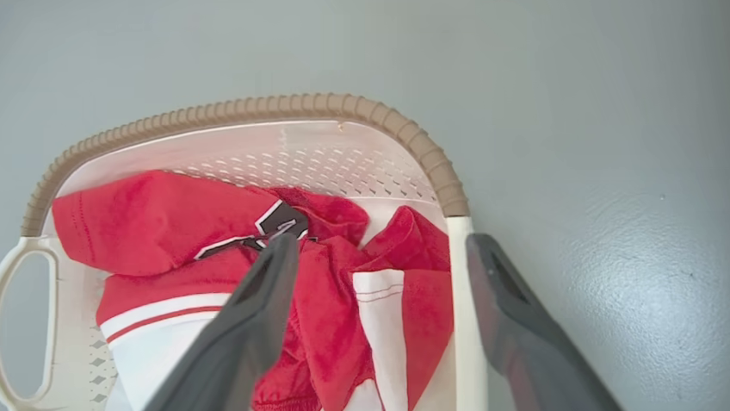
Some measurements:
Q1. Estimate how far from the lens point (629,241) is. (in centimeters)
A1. roughly 27 centimeters

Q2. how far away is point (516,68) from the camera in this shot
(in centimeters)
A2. roughly 32 centimeters

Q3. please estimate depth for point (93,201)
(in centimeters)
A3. roughly 25 centimeters

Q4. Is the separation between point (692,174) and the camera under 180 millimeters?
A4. no

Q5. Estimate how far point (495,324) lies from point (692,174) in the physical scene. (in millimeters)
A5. roughly 249 millimeters

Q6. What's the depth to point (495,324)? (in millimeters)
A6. roughly 87 millimeters

